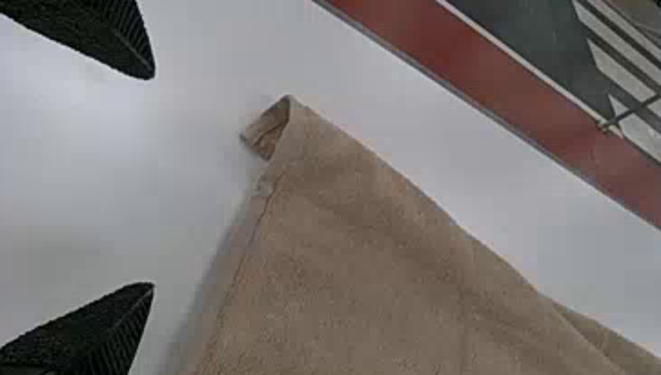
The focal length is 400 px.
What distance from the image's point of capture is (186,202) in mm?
255

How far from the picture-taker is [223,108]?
0.31 m

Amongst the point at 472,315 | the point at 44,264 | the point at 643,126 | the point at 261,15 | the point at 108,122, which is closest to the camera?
the point at 44,264

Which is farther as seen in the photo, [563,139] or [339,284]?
[563,139]

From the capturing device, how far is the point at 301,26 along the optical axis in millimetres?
409

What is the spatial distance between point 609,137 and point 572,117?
1.477ft

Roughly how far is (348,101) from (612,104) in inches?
160.76

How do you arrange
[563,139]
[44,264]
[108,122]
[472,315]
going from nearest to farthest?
[44,264]
[108,122]
[472,315]
[563,139]

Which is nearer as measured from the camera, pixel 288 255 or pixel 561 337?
pixel 288 255

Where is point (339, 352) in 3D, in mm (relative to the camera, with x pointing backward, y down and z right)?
(-260, 108, 6)

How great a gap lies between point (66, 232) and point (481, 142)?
42.9 centimetres

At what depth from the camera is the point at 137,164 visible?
0.821ft

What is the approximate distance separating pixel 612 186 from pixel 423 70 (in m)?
1.60

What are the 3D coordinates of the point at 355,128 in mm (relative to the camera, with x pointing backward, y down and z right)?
(-375, -56, 24)

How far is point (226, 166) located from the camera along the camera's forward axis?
0.28m

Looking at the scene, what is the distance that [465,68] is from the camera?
2.43 metres

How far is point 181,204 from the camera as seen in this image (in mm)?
252

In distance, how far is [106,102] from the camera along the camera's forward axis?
0.26m

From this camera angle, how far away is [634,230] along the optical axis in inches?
22.67

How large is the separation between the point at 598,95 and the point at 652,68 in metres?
2.41

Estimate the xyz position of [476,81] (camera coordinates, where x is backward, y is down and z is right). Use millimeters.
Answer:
(-2424, -649, 883)

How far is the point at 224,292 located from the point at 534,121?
2.75 m

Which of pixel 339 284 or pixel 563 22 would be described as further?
pixel 563 22
